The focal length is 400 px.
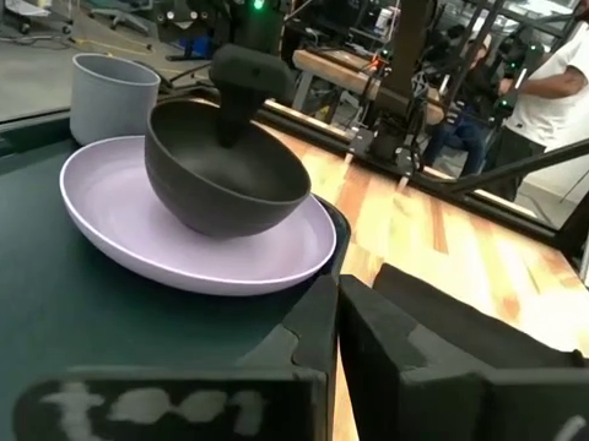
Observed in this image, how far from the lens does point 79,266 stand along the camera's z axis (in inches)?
11.91

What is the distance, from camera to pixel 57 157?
419 mm

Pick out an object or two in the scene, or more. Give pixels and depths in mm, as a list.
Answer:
- pale grey cup (113,94): 406 mm

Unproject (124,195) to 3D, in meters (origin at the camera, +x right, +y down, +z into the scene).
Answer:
(-0.162, -0.024, 0.383)

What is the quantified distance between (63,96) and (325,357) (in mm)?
3136

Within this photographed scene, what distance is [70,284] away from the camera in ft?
0.936

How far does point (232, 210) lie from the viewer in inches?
12.47

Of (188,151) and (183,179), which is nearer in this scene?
(183,179)

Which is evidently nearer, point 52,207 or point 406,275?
point 52,207

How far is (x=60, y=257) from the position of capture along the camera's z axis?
0.304 m

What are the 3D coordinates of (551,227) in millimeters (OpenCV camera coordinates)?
(493, 13, 744)

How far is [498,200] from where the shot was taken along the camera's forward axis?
796 millimetres

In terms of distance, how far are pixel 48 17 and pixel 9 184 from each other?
467.4 cm

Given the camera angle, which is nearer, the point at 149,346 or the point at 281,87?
the point at 149,346

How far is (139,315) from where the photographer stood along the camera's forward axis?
28.1 cm

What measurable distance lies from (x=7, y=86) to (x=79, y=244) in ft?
9.490

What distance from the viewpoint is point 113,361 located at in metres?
0.243

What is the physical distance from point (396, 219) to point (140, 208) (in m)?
0.360
